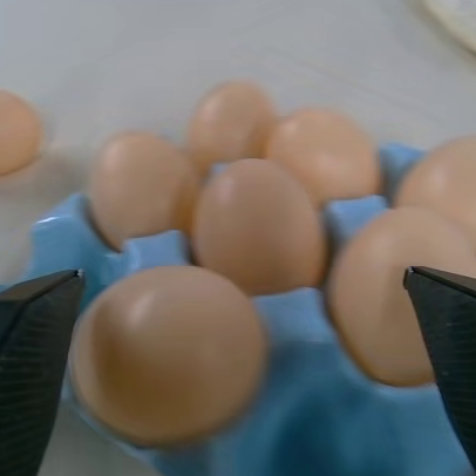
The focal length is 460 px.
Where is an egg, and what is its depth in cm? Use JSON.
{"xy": [165, 354], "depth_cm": 9.0}
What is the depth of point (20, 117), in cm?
20.8
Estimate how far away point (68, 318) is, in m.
0.09
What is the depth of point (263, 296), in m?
0.12
